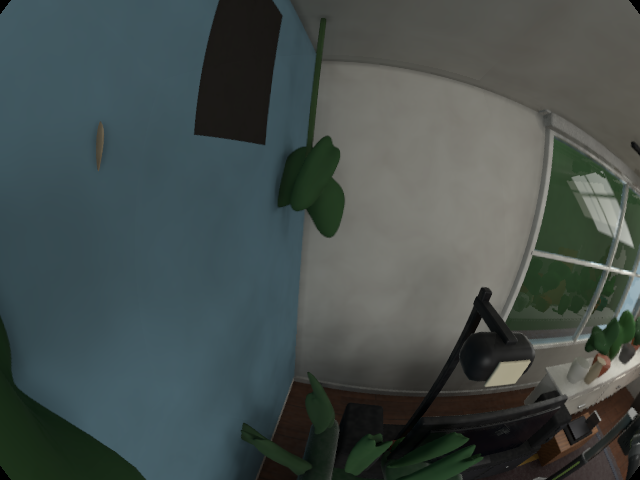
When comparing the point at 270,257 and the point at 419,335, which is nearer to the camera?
the point at 270,257

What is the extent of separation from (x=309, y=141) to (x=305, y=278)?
122.6cm

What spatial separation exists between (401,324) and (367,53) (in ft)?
7.24

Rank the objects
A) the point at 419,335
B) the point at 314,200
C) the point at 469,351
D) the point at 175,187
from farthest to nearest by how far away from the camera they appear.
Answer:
the point at 419,335 → the point at 314,200 → the point at 469,351 → the point at 175,187

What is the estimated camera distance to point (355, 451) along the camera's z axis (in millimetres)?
710

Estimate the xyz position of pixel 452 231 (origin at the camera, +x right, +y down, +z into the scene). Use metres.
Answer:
(1.040, -0.067, 1.653)

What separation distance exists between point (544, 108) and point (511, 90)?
0.39 meters

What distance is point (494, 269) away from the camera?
166.6cm

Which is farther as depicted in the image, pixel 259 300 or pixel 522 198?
pixel 522 198

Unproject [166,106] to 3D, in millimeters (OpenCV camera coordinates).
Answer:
(-313, -272, 355)

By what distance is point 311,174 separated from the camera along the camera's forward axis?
1042mm

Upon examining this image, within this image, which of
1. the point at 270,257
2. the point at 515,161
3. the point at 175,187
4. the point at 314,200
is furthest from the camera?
the point at 515,161

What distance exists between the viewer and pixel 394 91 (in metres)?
1.42

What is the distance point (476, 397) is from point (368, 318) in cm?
202.1

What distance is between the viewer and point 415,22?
748 millimetres

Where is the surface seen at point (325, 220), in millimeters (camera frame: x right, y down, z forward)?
(28, -101, 1219)

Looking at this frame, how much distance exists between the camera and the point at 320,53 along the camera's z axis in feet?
3.01

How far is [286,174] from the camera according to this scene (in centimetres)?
115.8

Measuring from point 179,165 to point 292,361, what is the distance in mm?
2242

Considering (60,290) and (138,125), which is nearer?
(60,290)

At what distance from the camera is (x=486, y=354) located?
57.5 centimetres

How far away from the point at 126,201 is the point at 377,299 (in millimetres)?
1912

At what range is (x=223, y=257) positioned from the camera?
0.72m
